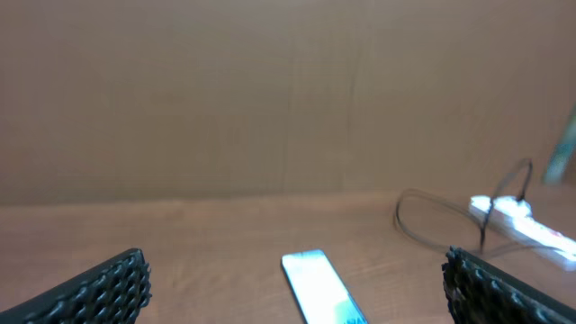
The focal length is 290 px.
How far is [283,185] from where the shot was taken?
70.5 cm

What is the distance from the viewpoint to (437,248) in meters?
0.539

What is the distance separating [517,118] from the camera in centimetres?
77.9

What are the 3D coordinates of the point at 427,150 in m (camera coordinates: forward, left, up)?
(0.755, -0.361, 0.030)

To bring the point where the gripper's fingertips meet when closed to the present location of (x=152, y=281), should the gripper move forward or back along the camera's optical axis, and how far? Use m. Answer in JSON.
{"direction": "forward", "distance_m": 0.328}

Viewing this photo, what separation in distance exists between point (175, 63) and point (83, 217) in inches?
13.63

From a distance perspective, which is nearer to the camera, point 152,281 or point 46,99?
point 152,281

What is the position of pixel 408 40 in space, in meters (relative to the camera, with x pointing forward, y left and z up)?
(0.635, -0.261, 0.267)

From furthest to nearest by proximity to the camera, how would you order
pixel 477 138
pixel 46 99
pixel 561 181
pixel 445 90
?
pixel 561 181
pixel 477 138
pixel 445 90
pixel 46 99

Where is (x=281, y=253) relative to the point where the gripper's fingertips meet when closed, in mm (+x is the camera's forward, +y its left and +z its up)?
(404, 12, -121)

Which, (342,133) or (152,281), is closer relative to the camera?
(152,281)

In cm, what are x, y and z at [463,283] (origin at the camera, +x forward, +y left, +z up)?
(8.4, -5.1, -3.5)

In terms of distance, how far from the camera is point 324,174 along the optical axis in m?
0.716

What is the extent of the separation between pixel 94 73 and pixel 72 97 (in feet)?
0.217

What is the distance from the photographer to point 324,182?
2.374 feet

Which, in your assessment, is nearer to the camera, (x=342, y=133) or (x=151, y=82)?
(x=151, y=82)

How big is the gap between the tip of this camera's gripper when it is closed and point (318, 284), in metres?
0.364

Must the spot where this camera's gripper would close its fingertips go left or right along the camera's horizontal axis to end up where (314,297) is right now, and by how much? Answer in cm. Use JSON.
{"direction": "right", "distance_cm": 3.7}

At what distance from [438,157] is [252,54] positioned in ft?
1.790

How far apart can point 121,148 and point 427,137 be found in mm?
714

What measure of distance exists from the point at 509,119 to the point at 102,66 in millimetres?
970

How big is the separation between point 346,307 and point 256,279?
13.6cm

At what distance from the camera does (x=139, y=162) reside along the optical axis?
2.025 feet

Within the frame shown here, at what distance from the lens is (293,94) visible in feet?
2.064

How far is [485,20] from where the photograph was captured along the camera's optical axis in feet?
2.149

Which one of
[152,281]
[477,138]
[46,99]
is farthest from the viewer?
[477,138]

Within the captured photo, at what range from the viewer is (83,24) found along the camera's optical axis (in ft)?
1.672
